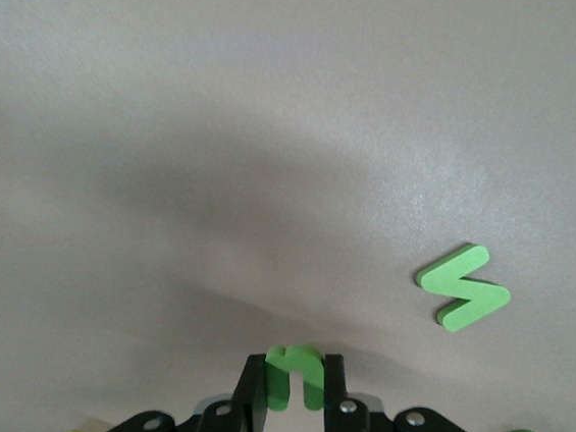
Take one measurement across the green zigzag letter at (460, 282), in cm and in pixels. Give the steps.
True span: about 3.1 cm
Edges: (445, 254), (480, 318)
Span in the image = sqrt((480 - 445)^2 + (318 - 254)^2) = 73 px
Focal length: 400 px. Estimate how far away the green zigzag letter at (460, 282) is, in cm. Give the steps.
Distance from the camera = focal length * true span / span in the image = 400 * 3.1 / 73 = 17.0 cm
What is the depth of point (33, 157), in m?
0.166
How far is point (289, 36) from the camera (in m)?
0.161
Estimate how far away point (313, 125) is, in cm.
16.5
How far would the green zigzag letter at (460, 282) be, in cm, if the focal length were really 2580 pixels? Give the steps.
Distance from the camera = focal length * true span / span in the image = 2580 * 3.1 / 73 = 109.6 cm
